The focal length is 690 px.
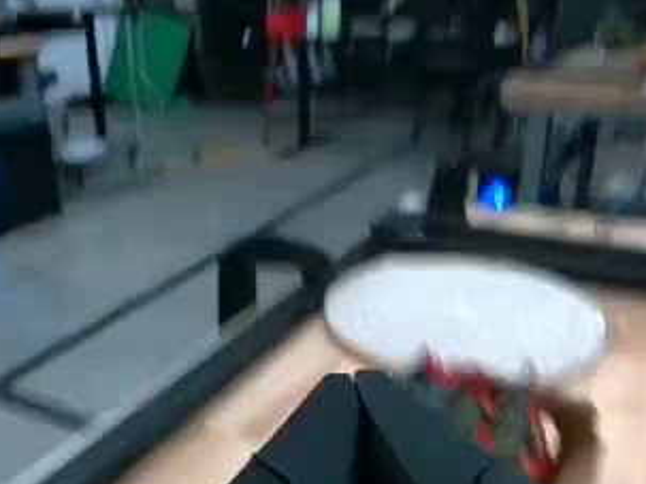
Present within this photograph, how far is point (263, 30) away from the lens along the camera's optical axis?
16.752 ft

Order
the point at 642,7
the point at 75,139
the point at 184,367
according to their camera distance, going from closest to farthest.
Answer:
the point at 184,367 → the point at 642,7 → the point at 75,139

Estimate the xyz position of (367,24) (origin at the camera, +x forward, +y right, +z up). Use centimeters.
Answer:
(445.6, 27.5, 136.3)

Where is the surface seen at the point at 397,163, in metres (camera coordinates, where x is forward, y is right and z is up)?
(4.563, 0.478, 0.507)

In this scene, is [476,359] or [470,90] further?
[470,90]

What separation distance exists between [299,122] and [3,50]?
2.173 metres

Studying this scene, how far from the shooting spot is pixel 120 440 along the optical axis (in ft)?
1.130

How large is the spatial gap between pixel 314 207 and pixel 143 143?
183.6 cm

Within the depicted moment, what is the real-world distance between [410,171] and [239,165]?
108.9 centimetres

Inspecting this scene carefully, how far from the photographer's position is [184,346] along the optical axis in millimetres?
2230

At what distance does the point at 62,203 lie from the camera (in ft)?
12.270

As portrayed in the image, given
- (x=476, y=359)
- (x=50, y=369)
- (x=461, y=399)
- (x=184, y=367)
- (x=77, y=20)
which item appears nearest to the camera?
(x=461, y=399)

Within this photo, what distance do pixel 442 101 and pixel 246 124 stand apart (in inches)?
59.05

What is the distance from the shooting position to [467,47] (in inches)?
157.88

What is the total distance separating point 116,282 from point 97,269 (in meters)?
0.180

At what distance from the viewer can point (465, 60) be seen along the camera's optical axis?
403.7 centimetres

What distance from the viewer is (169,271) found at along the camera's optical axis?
9.298 feet

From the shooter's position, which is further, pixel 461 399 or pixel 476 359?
pixel 476 359

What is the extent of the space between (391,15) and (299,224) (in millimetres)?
1716

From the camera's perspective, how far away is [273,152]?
15.806 ft

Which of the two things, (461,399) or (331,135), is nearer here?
(461,399)

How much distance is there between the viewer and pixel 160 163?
14.896 ft

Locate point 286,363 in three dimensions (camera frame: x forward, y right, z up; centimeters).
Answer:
(45.0, -2.4, -8.0)
